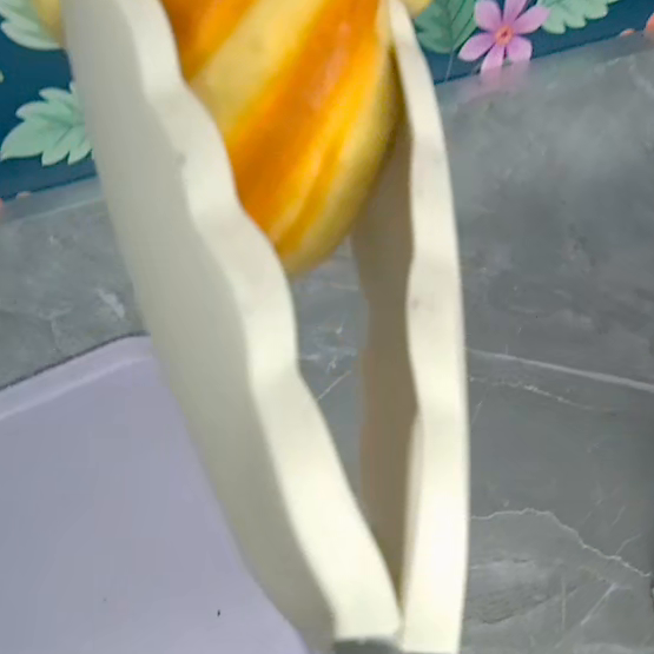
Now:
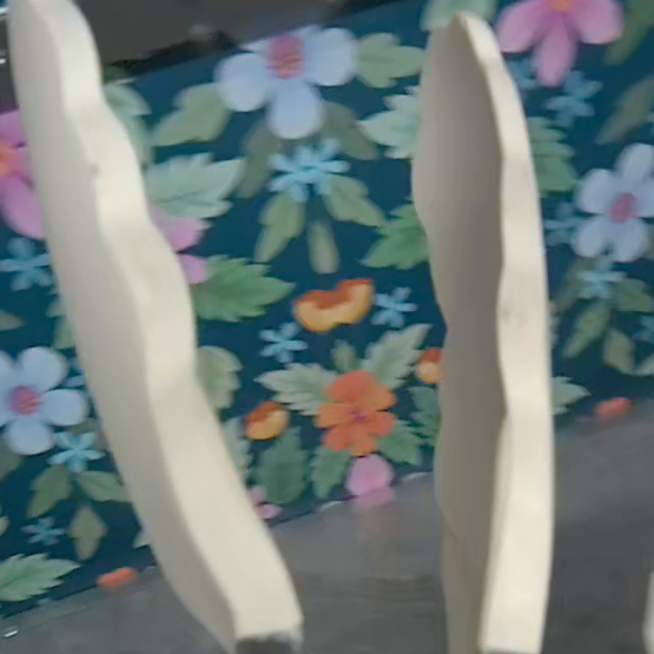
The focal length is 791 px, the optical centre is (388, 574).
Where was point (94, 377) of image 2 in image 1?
moved
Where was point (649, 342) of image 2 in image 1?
out of view
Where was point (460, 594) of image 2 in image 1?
moved
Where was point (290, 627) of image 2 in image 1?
moved
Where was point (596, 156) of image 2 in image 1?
out of view
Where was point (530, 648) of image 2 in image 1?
moved
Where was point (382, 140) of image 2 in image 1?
out of view
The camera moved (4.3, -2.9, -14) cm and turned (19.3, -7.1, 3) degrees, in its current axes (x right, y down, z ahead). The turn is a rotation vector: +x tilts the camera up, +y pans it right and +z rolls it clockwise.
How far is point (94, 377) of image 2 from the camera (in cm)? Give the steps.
Match in image 1: it moved, so can't triangulate
Depth ≈ 9.2 cm
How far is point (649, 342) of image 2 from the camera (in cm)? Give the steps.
Match in image 1: out of view, so can't triangulate
Depth ≈ 74.9 cm
